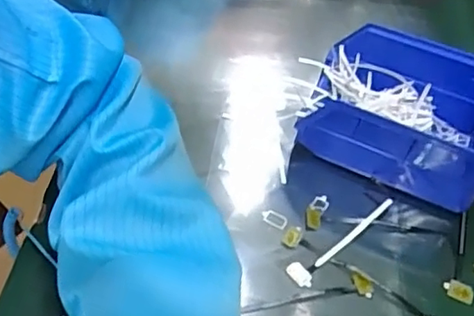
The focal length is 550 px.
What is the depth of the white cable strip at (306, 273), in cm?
38.3
